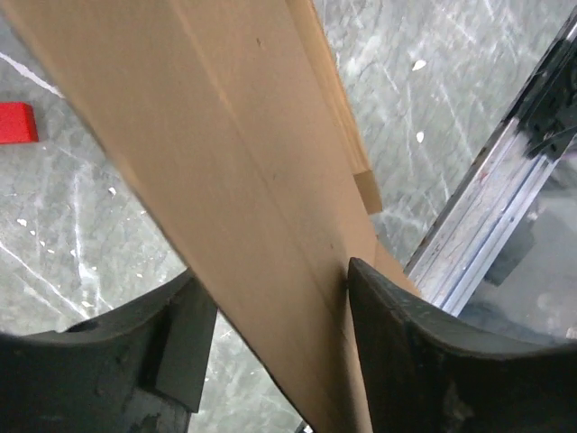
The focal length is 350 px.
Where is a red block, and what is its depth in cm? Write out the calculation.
Location: (16, 115)
Endpoints: (19, 102), (19, 142)
Size in pixels = 142 - 102 = 40 px
Actual size ≈ 2.9 cm
Distance from the camera = focal length · actual size / size in pixels = 350 · 2.9 / 40 = 25.4 cm
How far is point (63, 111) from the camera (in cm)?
27.4
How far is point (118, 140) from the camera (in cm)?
6.7
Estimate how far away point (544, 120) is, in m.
0.40
